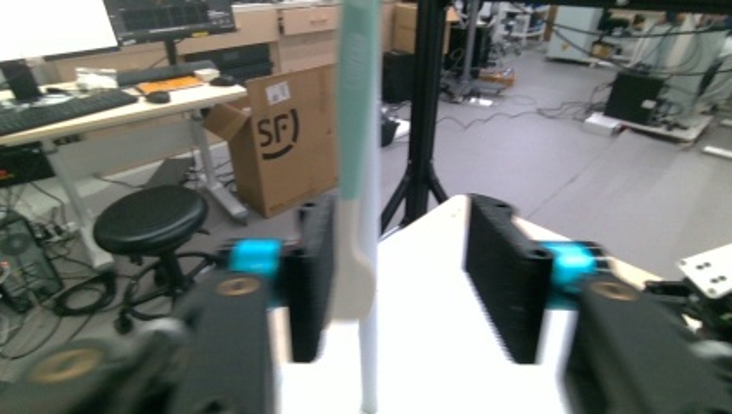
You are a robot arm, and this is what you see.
- depth of pixel (499, 345): 0.5 metres
- depth of pixel (504, 187): 2.2 metres
- depth of pixel (681, 232): 1.8 metres
- depth of pixel (121, 325): 1.2 metres
- depth of pixel (95, 206): 1.9 metres
- depth of pixel (199, 211): 1.1 metres
- pixel (499, 345) / pixel (504, 187) distance: 1.8 metres
